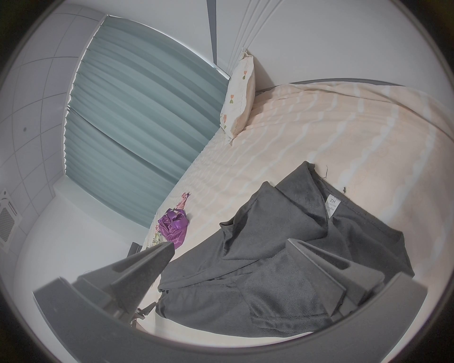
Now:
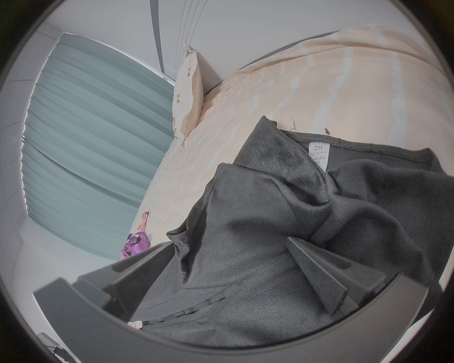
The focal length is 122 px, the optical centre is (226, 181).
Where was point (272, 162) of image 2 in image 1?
[301, 198]
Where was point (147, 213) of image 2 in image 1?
[188, 194]
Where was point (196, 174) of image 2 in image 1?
[243, 180]
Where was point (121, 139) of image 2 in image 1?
[169, 120]
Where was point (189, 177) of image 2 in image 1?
[236, 180]
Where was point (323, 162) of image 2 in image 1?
[331, 211]
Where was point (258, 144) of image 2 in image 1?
[296, 182]
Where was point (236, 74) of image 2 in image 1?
[290, 86]
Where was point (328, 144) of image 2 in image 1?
[339, 201]
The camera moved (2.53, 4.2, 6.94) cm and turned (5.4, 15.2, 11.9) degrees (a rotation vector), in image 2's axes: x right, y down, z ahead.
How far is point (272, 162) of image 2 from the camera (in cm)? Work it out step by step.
Same point in image 1: (301, 198)
Lens distortion: too large to triangulate
Estimated depth ≈ 11.4 cm
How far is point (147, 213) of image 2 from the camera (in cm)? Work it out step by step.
Same point in image 1: (188, 194)
Lens distortion: too large to triangulate
Estimated depth ≈ 54.5 cm
